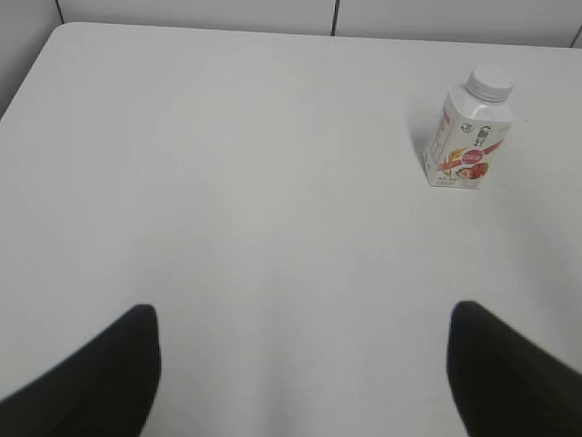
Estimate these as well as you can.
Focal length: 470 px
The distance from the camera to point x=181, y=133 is 0.531m.
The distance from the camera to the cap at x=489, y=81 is 0.427m.
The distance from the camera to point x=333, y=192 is 0.486m.
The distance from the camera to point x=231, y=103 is 0.573m.
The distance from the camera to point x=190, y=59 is 0.631m.
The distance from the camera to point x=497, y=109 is 0.434m.
